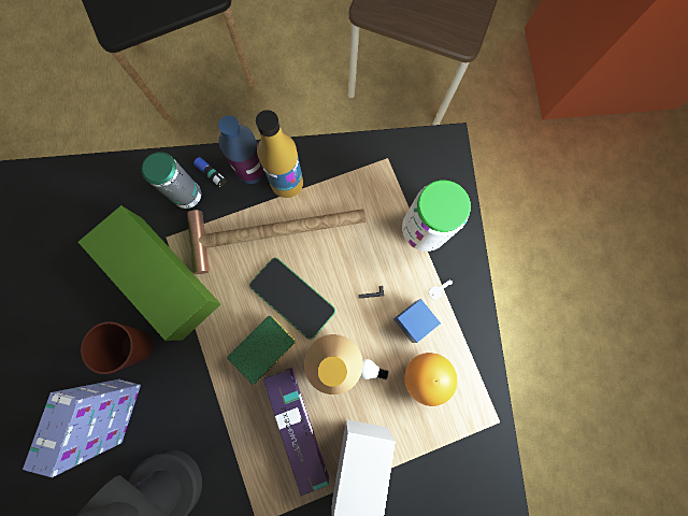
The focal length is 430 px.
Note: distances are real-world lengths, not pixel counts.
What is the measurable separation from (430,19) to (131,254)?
1191 mm

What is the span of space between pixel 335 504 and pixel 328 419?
0.453 feet

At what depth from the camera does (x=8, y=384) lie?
2.352 feet

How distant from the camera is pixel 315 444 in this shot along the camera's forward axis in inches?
26.61

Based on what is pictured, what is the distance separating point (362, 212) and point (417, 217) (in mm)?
135

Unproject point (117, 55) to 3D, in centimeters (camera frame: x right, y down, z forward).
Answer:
(-72.8, -65.2, 136.9)

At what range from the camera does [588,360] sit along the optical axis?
1.63 meters

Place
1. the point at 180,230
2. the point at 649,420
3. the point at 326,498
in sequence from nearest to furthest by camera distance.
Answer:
the point at 326,498, the point at 180,230, the point at 649,420

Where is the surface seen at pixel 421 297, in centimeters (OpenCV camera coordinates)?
(13.8, 7.0, 75.5)

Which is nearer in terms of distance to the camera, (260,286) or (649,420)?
(260,286)

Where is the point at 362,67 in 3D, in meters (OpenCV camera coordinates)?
(0.081, -0.824, 1.839)

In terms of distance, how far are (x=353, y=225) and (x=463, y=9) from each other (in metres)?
1.02

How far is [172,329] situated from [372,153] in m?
0.47

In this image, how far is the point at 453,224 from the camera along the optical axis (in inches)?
24.72

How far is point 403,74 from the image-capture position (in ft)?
6.02

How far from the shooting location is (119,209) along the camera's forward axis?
2.277 feet

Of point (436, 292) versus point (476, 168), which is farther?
point (476, 168)

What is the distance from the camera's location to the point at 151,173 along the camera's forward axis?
648 millimetres

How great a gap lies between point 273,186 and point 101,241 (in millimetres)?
290

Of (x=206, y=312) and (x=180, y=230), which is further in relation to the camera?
(x=180, y=230)

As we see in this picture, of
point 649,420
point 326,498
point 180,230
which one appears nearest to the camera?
point 326,498

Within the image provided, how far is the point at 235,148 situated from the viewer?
657 mm

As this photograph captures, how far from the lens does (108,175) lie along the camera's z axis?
786 millimetres
